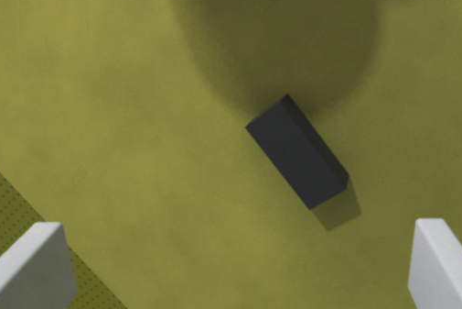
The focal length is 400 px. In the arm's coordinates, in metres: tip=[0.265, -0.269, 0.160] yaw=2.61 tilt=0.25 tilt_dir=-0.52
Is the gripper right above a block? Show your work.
Block: pixel (298, 152)
Going straight down, the gripper lands at: (302, 143)
Offset right in the picture ≈ -0.002 m
Offset up in the picture ≈ -0.005 m
Picture right, in the arm's axes = (cos(yaw), sin(yaw)) = (cos(2.61), sin(2.61)) = (-0.862, 0.507)
Picture up, in the arm's axes = (-sin(yaw), cos(yaw)) = (-0.507, -0.862)
Move = offset right · picture right + offset up · picture up = -0.002 · (-0.862, 0.507) + (-0.005) · (-0.507, -0.862) = (0.004, 0.003) m
New position = tip + move = (0.265, -0.269) + (0.004, 0.003) = (0.269, -0.266) m
Length of the move = √(0.004² + 0.003²) = 0.005 m
Lined up (within 0.02 m)? 0.005 < 0.02, so yes
